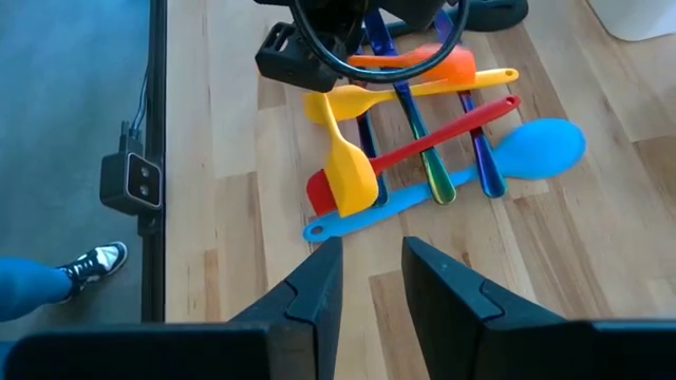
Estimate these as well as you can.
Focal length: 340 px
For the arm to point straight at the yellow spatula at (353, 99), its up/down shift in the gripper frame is 2cm up.
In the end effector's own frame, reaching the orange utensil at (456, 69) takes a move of 10cm right, 5cm up and 25cm forward.
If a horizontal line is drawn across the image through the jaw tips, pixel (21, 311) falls below it.
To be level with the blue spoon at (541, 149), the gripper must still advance 21cm.
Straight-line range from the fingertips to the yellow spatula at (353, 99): 24cm.
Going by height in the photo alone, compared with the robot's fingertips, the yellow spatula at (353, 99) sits higher.
